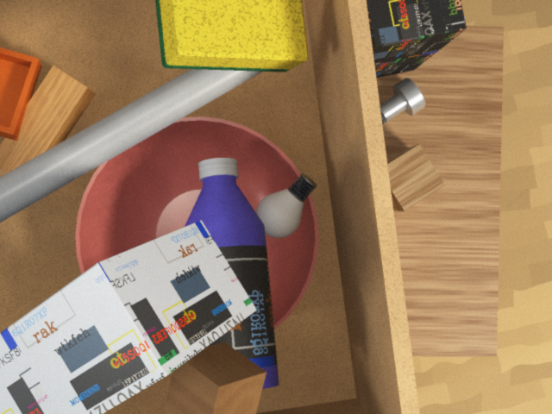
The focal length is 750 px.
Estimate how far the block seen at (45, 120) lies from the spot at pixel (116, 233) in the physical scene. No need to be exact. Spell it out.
eleven centimetres
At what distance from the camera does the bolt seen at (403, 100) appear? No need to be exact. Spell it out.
sixty-four centimetres
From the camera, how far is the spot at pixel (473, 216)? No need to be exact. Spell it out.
sixty-six centimetres
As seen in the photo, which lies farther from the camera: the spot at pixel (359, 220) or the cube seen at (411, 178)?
the cube seen at (411, 178)
